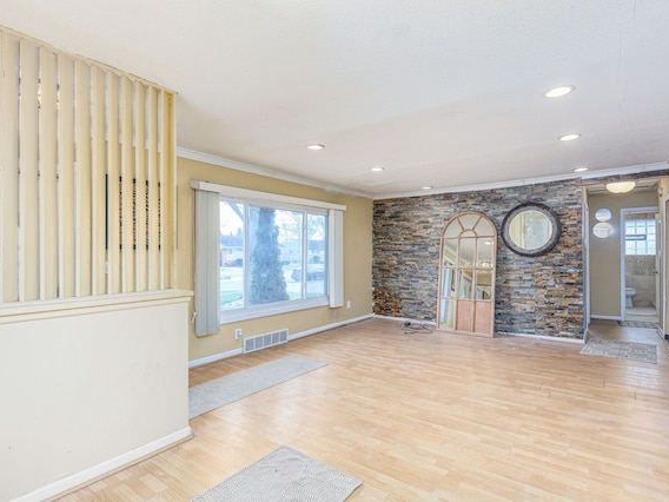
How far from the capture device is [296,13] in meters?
1.62

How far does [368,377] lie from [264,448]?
1511 mm

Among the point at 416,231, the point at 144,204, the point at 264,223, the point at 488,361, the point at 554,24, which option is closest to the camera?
the point at 554,24

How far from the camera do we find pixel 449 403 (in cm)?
302

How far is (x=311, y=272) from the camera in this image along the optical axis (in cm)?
574

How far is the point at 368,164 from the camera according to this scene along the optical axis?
4.45m

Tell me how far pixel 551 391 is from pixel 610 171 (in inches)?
128

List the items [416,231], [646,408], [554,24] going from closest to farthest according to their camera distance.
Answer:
[554,24] → [646,408] → [416,231]

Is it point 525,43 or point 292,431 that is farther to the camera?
point 292,431

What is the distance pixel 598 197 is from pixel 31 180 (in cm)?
824

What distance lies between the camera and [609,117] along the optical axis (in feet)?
9.29

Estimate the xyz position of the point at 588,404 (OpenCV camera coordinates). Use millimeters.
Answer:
(2107, 1274, 2946)

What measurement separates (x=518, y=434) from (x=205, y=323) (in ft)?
10.4

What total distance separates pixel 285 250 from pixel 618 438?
411 cm

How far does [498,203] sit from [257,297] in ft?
12.8

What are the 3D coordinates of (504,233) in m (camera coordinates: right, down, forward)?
(2.63, -0.26, 5.52)

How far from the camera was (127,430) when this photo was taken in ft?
7.32

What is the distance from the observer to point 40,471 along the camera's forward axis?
1912 millimetres

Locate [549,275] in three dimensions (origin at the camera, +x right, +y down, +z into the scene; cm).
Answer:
(313, 35, 519)

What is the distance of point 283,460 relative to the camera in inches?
88.4

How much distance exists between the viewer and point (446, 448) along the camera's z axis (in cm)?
234

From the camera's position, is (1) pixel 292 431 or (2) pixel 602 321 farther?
(2) pixel 602 321

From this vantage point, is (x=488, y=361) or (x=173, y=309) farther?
(x=488, y=361)
